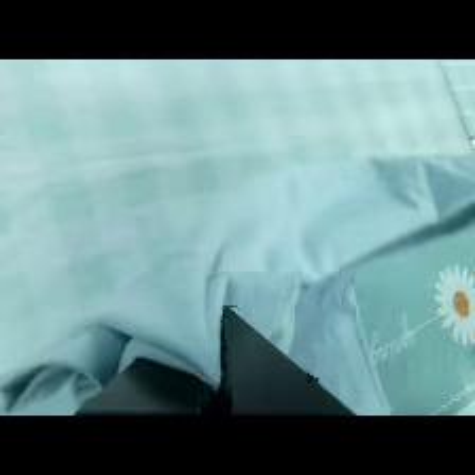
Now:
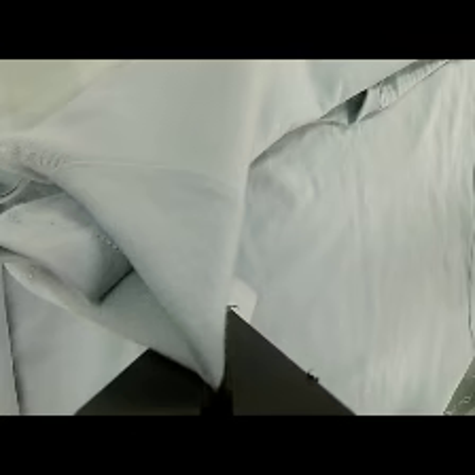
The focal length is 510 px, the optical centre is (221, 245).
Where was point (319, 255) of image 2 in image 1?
[198, 307]
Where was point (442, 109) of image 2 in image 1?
[289, 202]
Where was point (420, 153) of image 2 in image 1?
[276, 233]
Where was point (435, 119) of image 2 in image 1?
[284, 209]
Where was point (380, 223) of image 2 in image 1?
[251, 284]
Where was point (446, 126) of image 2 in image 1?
[296, 213]
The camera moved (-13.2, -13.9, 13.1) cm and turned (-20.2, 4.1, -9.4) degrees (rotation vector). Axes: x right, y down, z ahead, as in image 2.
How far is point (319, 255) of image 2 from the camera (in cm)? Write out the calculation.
Match in image 1: (198, 307)
Lens distortion: small
Corrected for the turn = (198, 307) rotated by (20.2, -4.1, 9.4) degrees = (165, 117)
Parallax in x = 165 - 319 = -154 px
Pixels from centre = 165 - 221 = -56 px
Depth = (focal length × move right - pixels from centre × move ahead) / parallax = (510 × (-13.2) - (-56) × 13.1) / (-154) = (-6732 - (-733.6)) / (-154) = -5998.4 / (-154) = 39.0 cm
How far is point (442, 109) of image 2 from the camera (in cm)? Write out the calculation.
Match in image 1: (289, 202)
Lens distortion: small
Corrected for the turn = (289, 202) rotated by (20.2, -4.1, 9.4) degrees = (279, 19)
Parallax in x = 279 - 442 = -163 px
Pixels from centre = 279 - 221 = 58 px
Depth = (focal length × move right - pixels from centre × move ahead) / parallax = (510 × (-13.2) - 58 × 13.1) / (-163) = (-6732 - 759.8) / (-163) = -7491.8 / (-163) = 46.0 cm
